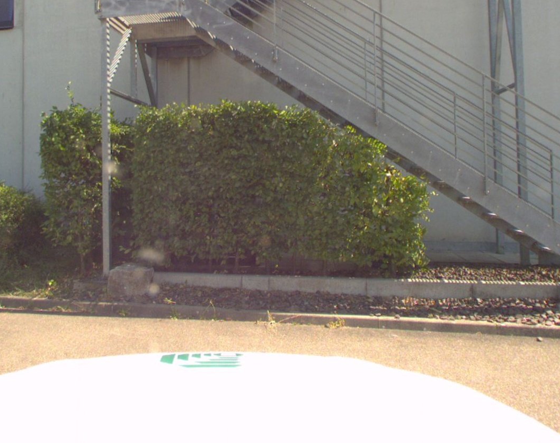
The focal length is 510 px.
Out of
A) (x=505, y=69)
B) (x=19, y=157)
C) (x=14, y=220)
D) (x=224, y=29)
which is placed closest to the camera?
(x=224, y=29)

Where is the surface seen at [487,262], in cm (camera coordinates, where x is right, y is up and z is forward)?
(231, -43, 652)

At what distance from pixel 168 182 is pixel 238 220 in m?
0.89

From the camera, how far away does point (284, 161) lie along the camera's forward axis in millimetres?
5495

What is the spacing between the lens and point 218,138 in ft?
18.2

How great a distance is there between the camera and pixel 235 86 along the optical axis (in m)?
7.76

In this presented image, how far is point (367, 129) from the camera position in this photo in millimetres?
5523

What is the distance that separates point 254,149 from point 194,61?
119 inches

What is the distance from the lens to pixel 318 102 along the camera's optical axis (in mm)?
5742

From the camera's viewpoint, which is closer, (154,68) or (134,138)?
(134,138)

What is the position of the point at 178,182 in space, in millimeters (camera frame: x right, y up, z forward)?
(-1165, 431, 5634)

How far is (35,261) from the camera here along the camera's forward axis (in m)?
6.61

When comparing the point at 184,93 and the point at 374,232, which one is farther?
the point at 184,93

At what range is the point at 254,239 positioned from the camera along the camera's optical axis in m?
5.87

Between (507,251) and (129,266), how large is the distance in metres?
5.04

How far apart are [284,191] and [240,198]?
0.48 meters

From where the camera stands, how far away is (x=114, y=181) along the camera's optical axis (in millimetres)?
6233

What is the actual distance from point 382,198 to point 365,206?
0.21 metres

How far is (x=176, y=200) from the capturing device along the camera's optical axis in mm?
5680

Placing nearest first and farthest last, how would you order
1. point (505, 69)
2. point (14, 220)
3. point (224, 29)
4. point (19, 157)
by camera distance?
point (224, 29) → point (14, 220) → point (505, 69) → point (19, 157)

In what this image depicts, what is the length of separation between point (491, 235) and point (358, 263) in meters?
2.74

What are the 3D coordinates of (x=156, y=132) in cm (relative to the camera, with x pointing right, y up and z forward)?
(-142, 98, 560)

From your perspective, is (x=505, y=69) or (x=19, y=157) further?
(x=19, y=157)
